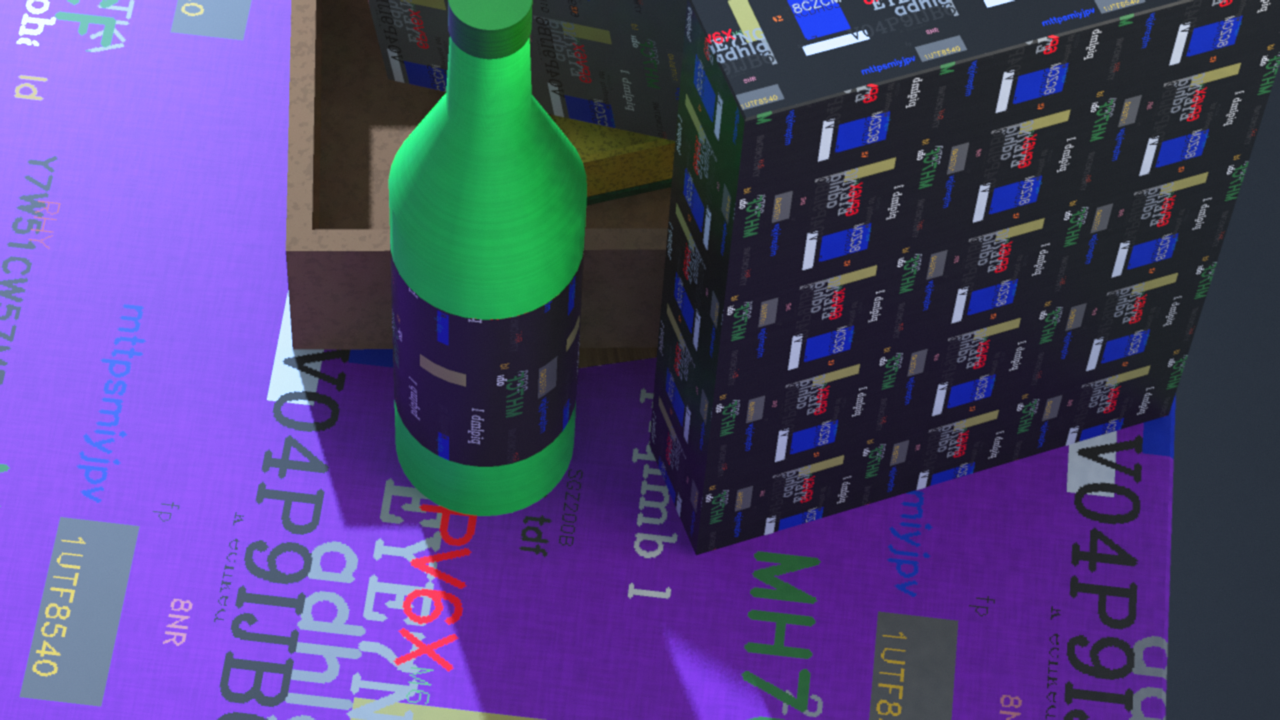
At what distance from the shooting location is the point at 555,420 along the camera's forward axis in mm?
1475

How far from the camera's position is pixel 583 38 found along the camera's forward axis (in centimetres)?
151.4

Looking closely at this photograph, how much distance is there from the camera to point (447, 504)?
1.51 meters

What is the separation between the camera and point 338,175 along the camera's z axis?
1601 mm

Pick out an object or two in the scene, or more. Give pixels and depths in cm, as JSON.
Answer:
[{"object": "bottle", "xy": [486, 277], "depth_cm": 136.3}]

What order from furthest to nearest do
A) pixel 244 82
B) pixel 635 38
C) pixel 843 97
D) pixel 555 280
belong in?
pixel 244 82 > pixel 635 38 > pixel 555 280 > pixel 843 97

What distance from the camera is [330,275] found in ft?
4.95

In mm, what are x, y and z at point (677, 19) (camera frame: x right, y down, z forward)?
(15, -140, 1481)

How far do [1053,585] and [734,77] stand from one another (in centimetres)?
34.3

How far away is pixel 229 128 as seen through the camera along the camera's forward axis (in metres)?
1.62

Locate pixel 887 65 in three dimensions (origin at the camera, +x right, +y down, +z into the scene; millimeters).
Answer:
(87, -103, 1266)

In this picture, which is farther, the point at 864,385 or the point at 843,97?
the point at 864,385

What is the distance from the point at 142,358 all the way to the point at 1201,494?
1.21 meters

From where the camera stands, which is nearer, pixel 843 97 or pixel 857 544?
pixel 843 97

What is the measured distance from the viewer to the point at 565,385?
1462mm

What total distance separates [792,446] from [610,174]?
0.610ft

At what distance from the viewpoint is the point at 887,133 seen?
1290 mm

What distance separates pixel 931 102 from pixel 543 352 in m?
0.22
